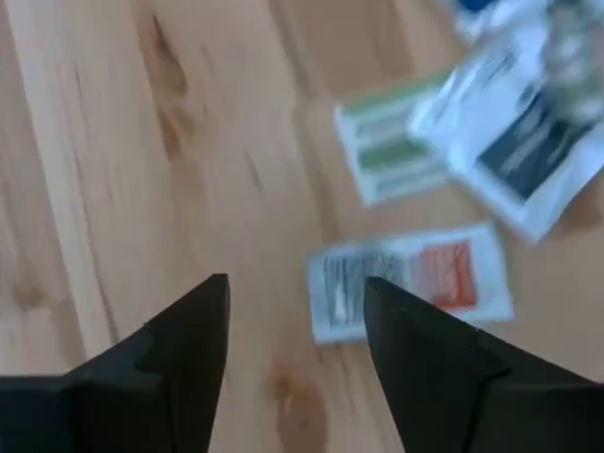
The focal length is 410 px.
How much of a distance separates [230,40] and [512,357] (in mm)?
122

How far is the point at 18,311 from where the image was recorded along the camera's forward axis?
0.130 meters

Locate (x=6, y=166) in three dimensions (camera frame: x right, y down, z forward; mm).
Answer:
(-102, -21, 132)

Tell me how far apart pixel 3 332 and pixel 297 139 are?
120 millimetres

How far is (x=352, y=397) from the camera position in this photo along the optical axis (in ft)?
0.429

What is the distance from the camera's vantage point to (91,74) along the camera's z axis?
134mm

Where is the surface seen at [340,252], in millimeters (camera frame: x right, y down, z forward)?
(12, 8, 133)

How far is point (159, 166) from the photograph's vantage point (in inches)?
5.24

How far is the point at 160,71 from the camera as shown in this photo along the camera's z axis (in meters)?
0.135

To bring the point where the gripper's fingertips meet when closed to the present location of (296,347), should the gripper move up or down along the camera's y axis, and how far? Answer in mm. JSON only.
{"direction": "down", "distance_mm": 19}

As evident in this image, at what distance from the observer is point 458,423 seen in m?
0.068

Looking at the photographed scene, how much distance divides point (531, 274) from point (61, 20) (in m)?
0.178

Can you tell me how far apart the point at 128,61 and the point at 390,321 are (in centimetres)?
11.9

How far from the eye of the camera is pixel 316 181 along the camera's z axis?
0.134 m

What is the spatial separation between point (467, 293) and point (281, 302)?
5.9cm

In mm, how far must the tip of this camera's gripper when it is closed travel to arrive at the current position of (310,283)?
22

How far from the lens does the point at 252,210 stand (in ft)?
0.436

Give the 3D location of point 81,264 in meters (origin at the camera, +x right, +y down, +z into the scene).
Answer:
(-0.075, 0.013, 0.131)

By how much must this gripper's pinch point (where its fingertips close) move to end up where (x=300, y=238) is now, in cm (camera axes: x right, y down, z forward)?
(-0.1, -1.6, 2.3)

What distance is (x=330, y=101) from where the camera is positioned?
5.31 inches

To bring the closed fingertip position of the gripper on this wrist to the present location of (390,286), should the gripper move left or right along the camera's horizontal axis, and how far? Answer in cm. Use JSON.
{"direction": "right", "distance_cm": 2.1}

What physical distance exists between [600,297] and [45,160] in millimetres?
185
